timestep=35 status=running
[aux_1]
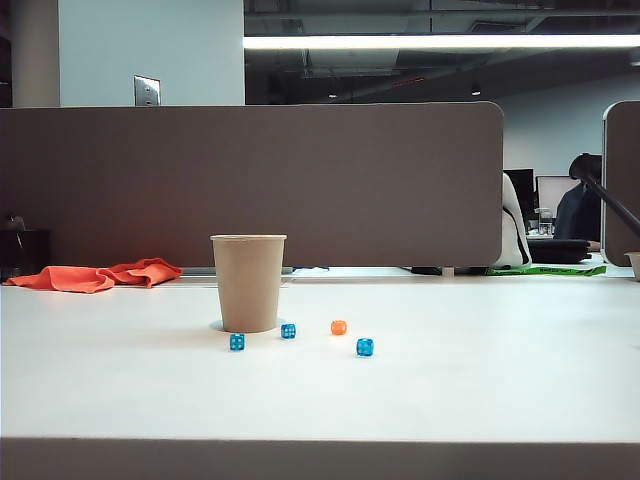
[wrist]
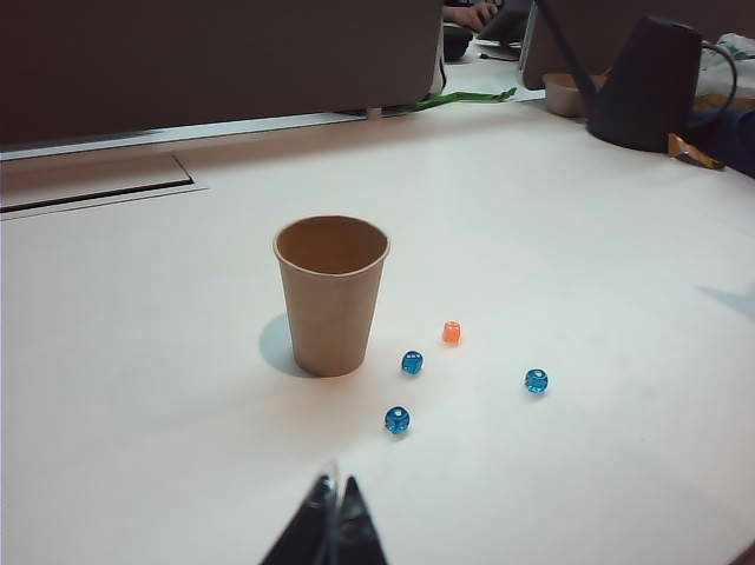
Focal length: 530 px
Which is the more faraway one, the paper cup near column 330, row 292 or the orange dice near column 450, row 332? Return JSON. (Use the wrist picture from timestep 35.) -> {"answer": "orange dice"}
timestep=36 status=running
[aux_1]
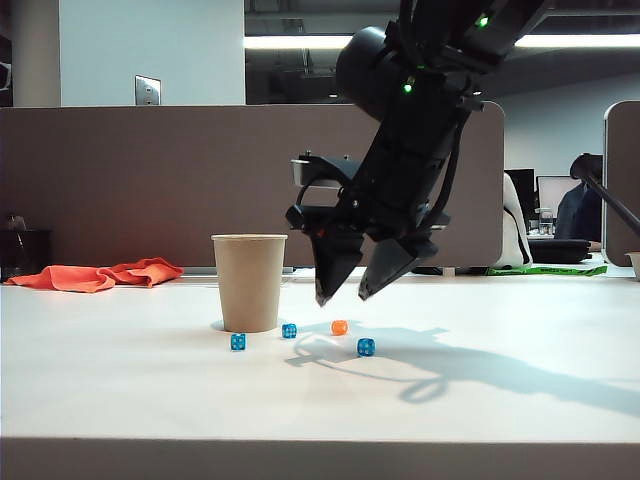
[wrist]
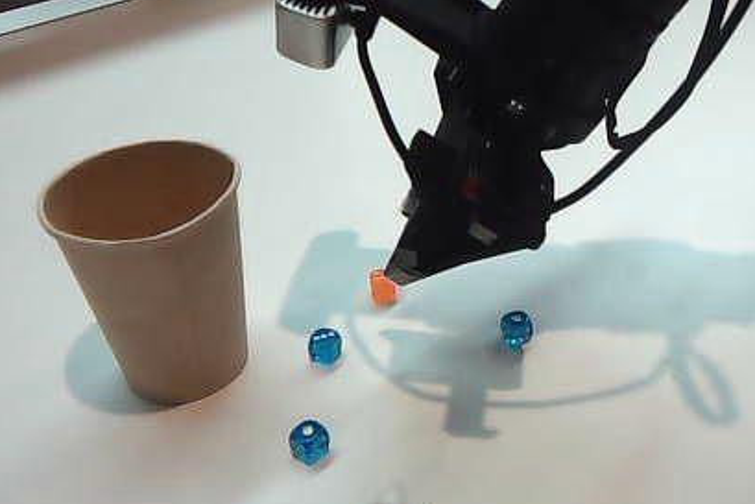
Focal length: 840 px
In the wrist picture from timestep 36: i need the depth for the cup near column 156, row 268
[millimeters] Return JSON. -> {"answer_mm": 306}
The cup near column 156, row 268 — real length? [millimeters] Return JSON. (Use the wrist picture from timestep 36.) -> {"answer_mm": 109}
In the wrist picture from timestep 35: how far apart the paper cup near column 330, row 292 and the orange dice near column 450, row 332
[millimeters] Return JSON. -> {"answer_mm": 129}
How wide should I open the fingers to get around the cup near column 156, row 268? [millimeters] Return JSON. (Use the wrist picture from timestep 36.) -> {"answer_mm": 64}
